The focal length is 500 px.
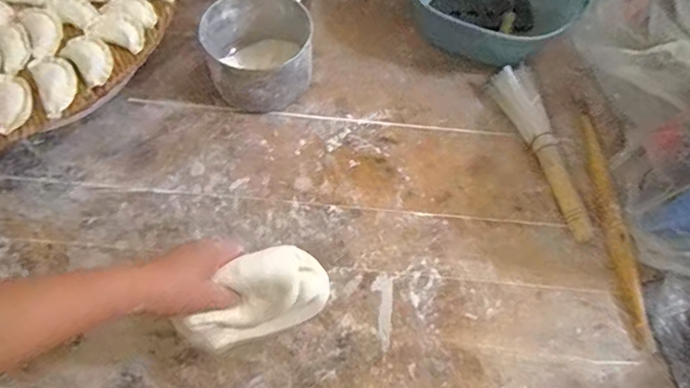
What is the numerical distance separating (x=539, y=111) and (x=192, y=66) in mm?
481

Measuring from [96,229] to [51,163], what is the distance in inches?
4.78

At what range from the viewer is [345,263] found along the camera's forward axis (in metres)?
0.606

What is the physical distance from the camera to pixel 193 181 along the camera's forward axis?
64.9 centimetres

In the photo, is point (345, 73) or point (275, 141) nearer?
point (275, 141)

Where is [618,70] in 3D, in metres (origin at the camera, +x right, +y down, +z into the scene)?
(0.309, -0.139, 0.568)

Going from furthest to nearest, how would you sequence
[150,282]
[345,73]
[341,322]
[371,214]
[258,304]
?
[345,73]
[371,214]
[341,322]
[258,304]
[150,282]

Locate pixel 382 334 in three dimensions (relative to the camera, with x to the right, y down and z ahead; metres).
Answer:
(0.043, 0.159, 0.571)

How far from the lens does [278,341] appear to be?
1.844 feet

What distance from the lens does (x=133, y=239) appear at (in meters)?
0.609

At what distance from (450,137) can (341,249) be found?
222 millimetres

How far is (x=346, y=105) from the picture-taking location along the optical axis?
0.715m

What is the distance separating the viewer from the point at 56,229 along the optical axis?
60.9 centimetres

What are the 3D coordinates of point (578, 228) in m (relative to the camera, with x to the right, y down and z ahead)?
(0.289, 0.043, 0.623)

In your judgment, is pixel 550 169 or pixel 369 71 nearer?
pixel 550 169

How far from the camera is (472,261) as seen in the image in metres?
0.611

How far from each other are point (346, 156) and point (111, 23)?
31.5cm

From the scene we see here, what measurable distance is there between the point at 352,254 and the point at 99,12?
396 millimetres

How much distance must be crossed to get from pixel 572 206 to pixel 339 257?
0.975 feet

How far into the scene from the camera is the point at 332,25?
0.794m

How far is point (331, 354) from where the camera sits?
21.99 inches

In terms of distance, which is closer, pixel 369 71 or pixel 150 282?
pixel 150 282

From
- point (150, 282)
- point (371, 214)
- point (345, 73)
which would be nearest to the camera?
point (150, 282)
